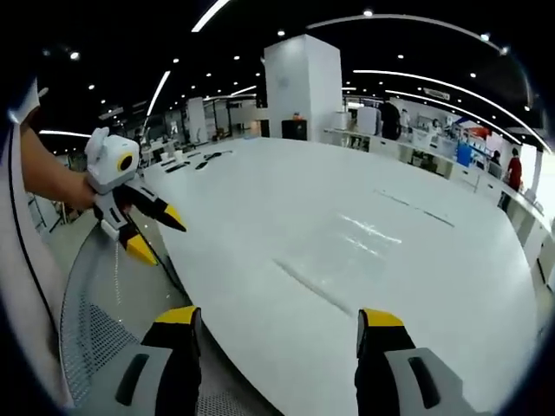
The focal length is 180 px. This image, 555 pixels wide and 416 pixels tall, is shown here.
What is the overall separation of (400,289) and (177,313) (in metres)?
0.296

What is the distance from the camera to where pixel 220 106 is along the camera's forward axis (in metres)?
5.213

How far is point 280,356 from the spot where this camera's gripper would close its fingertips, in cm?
11.1

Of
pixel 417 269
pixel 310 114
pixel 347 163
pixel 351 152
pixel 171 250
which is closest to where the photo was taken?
pixel 417 269

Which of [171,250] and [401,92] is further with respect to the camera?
[401,92]

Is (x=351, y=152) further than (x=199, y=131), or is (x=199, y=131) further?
(x=199, y=131)

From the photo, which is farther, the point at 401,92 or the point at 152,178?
the point at 401,92

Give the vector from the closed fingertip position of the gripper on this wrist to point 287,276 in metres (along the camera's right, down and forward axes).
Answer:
(0.003, 0.029, 0.150)

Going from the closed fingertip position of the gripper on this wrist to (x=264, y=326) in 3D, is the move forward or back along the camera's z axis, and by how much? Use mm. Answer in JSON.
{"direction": "forward", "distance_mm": 81}

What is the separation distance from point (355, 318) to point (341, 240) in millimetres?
167

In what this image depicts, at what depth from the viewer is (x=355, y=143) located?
271.6 centimetres

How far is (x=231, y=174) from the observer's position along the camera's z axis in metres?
0.725

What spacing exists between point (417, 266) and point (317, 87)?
303.3 centimetres

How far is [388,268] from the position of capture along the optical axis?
27.0cm

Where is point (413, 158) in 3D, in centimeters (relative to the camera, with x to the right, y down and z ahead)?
(346.7, -167.2, 355.6)

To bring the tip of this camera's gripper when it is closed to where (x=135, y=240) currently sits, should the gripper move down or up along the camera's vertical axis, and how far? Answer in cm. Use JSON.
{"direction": "up", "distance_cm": 3.4}

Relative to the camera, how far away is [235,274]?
287 mm

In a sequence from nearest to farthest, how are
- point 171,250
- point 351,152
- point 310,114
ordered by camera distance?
point 171,250 → point 351,152 → point 310,114

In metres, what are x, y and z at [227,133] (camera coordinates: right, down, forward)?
(-1.709, -3.057, 5.520)

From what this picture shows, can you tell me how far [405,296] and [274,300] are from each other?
0.668 feet

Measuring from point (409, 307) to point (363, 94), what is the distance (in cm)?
689.6

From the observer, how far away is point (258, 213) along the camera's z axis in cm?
44.5

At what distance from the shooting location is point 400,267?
10.53 inches

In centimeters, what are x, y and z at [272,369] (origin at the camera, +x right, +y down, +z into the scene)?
(-0.6, 16.6, 15.9)

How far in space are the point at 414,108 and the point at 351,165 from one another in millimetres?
6255

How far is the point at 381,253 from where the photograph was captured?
302 mm

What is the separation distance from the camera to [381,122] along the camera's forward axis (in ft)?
6.674
